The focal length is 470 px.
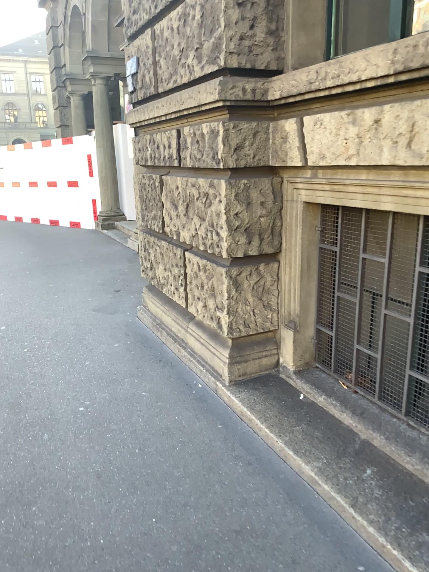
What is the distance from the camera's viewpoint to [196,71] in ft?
9.16

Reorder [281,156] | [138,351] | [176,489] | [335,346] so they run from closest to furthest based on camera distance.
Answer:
1. [176,489]
2. [281,156]
3. [335,346]
4. [138,351]

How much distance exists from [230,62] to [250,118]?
312 millimetres

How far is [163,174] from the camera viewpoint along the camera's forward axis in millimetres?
3539

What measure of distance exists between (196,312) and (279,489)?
144 cm

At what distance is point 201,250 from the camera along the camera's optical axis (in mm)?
3070

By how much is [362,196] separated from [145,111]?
2.17 m

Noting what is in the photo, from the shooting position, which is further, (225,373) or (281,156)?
(225,373)

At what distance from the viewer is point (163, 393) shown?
9.97 ft

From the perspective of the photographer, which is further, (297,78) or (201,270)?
(201,270)

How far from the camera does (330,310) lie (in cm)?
280

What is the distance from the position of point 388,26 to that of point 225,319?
2.14 m

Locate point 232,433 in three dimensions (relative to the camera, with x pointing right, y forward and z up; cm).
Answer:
(10, 256, -83)

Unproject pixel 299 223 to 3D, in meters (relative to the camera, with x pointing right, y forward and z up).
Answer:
(0.49, 2.71, 0.32)

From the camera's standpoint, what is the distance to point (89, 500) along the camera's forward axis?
83.3 inches

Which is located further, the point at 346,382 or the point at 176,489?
the point at 346,382

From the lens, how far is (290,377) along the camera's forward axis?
9.36 ft

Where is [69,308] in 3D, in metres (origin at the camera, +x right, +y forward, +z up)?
(-1.48, 4.84, -0.29)

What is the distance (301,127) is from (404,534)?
1.87 meters

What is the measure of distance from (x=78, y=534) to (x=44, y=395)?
133 centimetres

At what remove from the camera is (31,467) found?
93.9 inches

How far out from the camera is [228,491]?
6.97ft

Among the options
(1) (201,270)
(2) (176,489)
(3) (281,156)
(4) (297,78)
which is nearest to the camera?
(2) (176,489)
